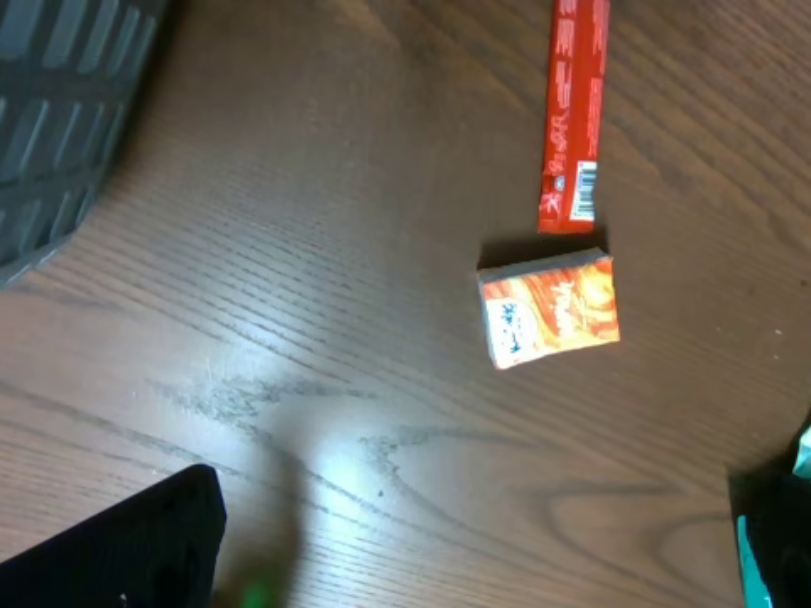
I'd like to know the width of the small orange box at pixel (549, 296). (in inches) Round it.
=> Around 2 in across.
